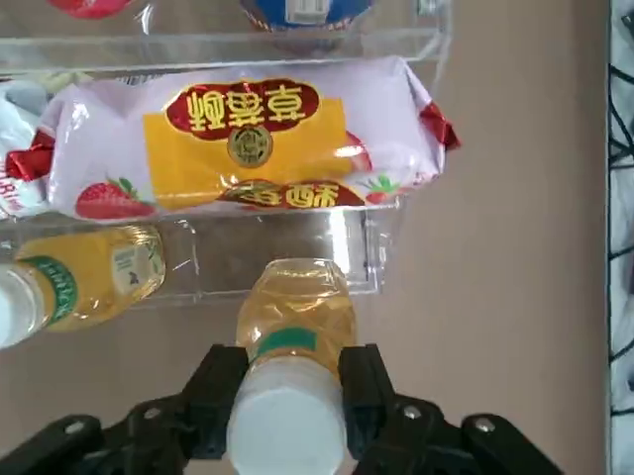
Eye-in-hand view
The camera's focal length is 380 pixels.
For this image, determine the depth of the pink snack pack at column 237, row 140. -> 15.6 centimeters
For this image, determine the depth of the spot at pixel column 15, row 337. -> 17.9 centimeters
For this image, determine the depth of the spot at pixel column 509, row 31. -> 33.1 centimeters
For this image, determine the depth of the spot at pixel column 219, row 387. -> 11.3 centimeters
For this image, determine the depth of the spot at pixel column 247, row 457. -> 10.8 centimeters
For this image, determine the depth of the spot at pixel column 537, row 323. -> 36.5 centimeters
